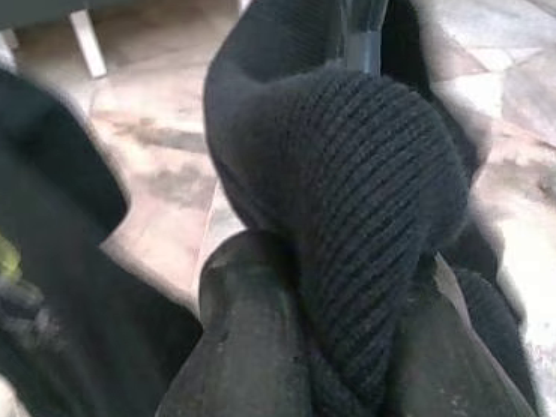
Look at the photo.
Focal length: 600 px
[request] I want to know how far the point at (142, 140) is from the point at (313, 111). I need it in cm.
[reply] Looks like 124.5 centimetres.
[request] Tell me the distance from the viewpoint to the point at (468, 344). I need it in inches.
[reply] Close to 2.4 inches.
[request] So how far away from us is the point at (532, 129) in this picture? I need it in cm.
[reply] Around 120.6 centimetres.
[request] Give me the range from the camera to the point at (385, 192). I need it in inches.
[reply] Estimated at 2.5 inches.
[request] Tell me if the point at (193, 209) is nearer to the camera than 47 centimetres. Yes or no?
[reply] No.
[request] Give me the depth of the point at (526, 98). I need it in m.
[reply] It's 1.272 metres away.
